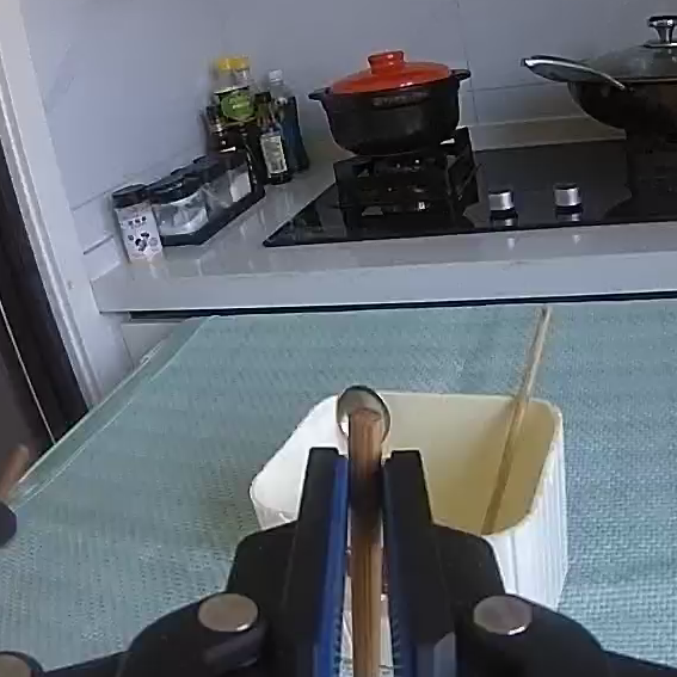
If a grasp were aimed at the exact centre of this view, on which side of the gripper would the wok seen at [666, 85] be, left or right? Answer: Right.
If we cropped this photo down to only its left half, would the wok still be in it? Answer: No.
